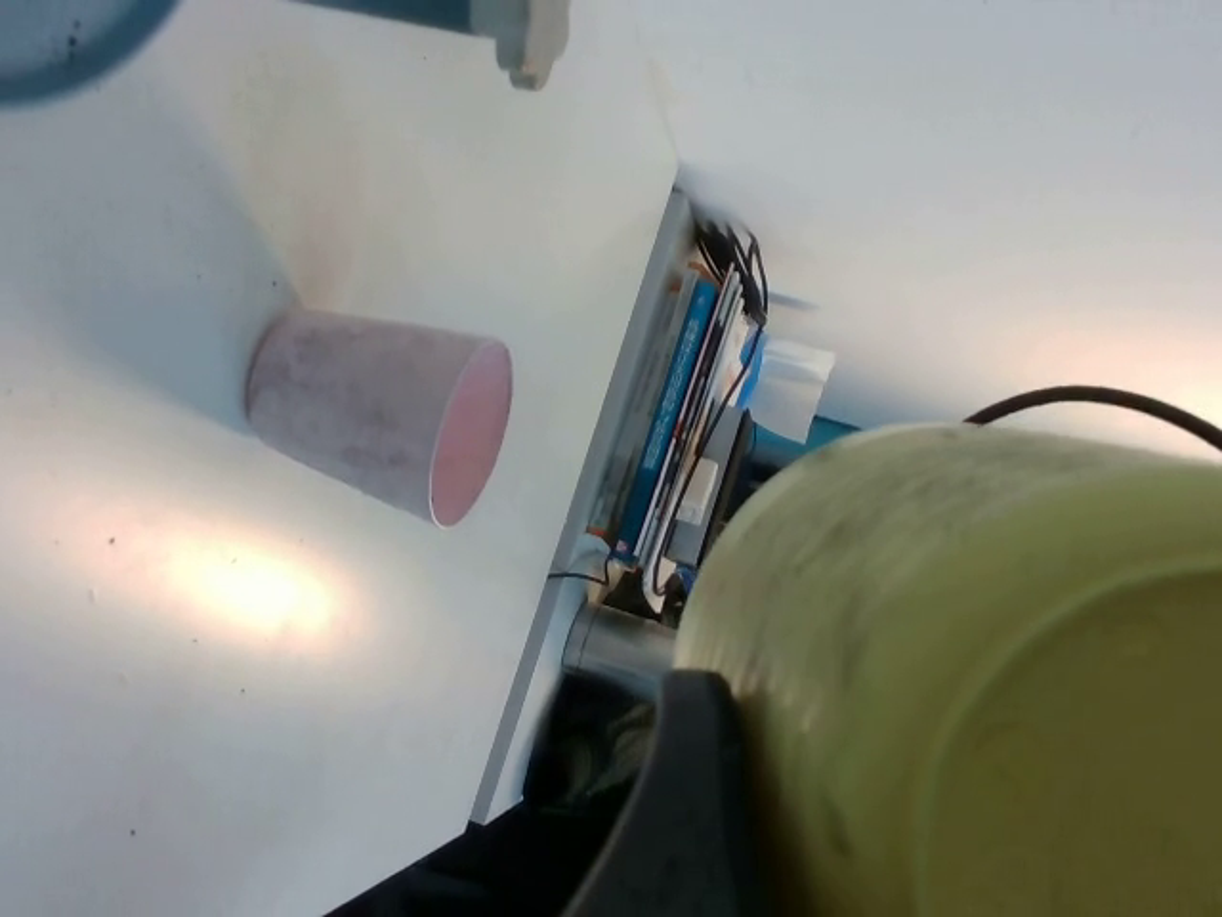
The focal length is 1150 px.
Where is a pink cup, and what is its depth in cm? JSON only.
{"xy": [380, 413], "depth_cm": 42.6}
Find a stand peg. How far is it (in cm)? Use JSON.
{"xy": [516, 29], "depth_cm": 24.9}
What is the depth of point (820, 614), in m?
0.12
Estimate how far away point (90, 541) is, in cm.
38.9
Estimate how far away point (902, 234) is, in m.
0.99
